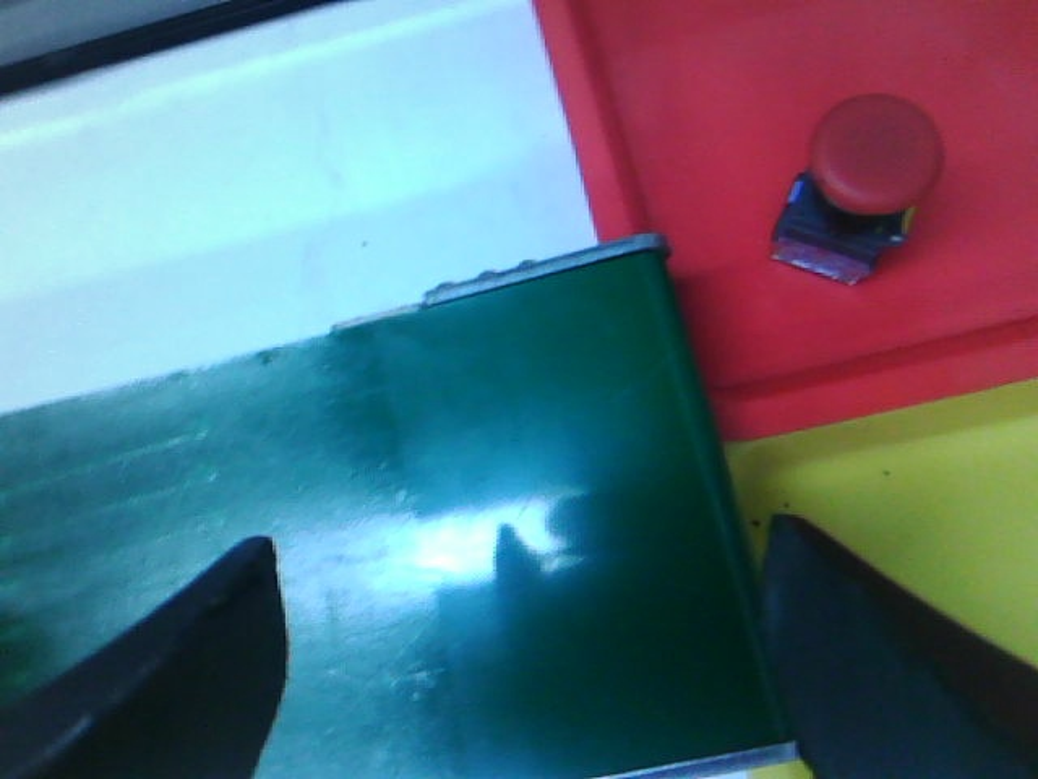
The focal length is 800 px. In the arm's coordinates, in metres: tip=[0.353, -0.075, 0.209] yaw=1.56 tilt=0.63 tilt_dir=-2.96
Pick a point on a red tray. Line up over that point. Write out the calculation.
Red tray: at (696, 197)
Where the gripper would land: (589, 583)
Offset right in the image: about 0.046 m
Offset up in the image: about 0.152 m
Image right, in the arm's axes = (cos(yaw), sin(yaw)) = (cos(1.56), sin(1.56)) = (0.011, 1.000)
Image up, in the arm's axes = (-sin(yaw), cos(yaw)) = (-1.000, 0.011)
Move = offset right * image right + offset up * image up = 0.046 * (0.011, 1.000) + 0.152 * (-1.000, 0.011) = (-0.151, 0.048) m
Goal = tip + move = (0.353, -0.075) + (-0.151, 0.048) = (0.202, -0.027) m
Length of the move = sqrt((-0.151)^2 + 0.048^2) = 0.158 m
Lined up already (within 0.02 m)? 0.158 >= 0.02, so no
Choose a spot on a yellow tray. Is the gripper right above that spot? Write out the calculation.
Yellow tray: at (907, 487)
Where the gripper would land: (589, 583)
Offset right in the image: about 0.114 m
Offset up in the image: about 0.032 m
Image right, in the arm's axes = (cos(yaw), sin(yaw)) = (cos(1.56), sin(1.56)) = (0.011, 1.000)
Image up, in the arm's axes = (-sin(yaw), cos(yaw)) = (-1.000, 0.011)
Move = offset right * image right + offset up * image up = 0.114 * (0.011, 1.000) + 0.032 * (-1.000, 0.011) = (-0.031, 0.114) m
Goal = tip + move = (0.353, -0.075) + (-0.031, 0.114) = (0.322, 0.039) m
Length of the move = sqrt((-0.031)^2 + 0.114^2) = 0.118 m
Lined up (within 0.02 m)? 0.118 >= 0.02, so no
